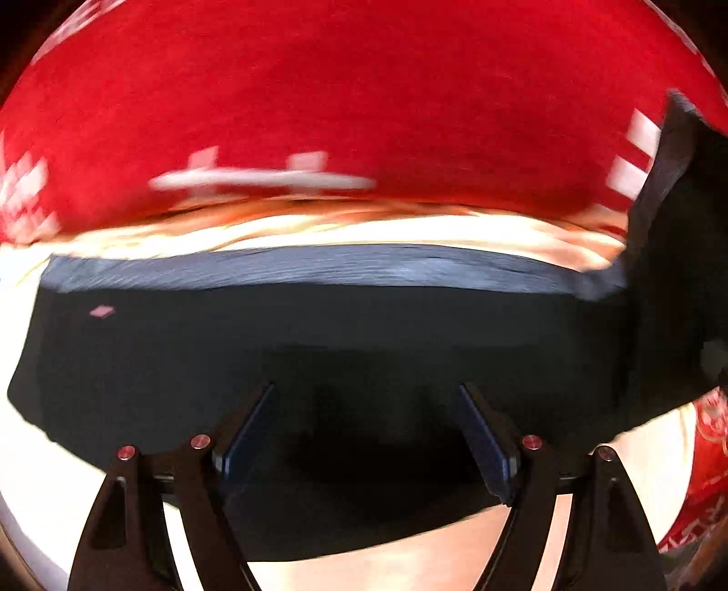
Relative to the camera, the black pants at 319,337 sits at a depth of 6 inches.
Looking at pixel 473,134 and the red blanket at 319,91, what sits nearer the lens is the red blanket at 319,91.
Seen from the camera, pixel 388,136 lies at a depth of 5 inches.
